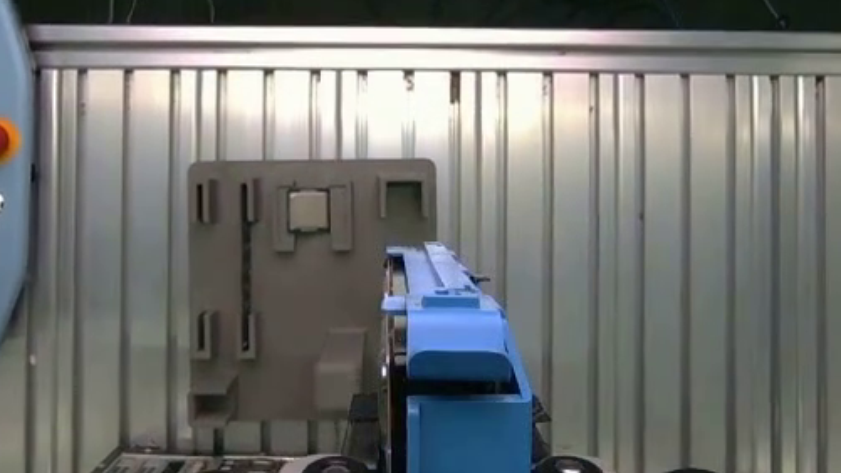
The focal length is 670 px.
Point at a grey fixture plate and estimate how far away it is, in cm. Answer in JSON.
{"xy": [309, 314], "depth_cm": 55.7}
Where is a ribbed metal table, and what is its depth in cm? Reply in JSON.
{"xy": [704, 264], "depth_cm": 57.6}
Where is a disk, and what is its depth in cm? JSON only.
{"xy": [454, 403], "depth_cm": 11.3}
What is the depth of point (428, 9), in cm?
141.7
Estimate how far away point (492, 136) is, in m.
0.575
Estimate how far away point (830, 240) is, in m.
0.578
